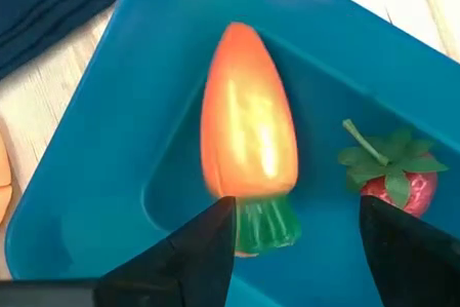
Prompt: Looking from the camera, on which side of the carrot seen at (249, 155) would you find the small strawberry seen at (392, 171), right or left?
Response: right

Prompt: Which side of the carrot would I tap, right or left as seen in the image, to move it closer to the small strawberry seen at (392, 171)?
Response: left

